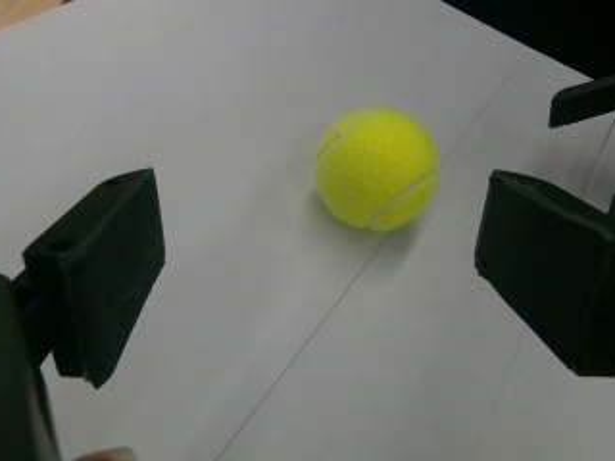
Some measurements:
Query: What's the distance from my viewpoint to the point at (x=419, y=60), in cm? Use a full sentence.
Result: The camera is separated from the point at (x=419, y=60) by 36.5 cm.
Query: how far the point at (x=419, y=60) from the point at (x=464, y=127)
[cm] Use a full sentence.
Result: From the point at (x=419, y=60) to the point at (x=464, y=127) it is 8.2 cm.
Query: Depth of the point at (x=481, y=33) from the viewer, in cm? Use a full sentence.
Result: The depth at the point at (x=481, y=33) is 41.2 cm.
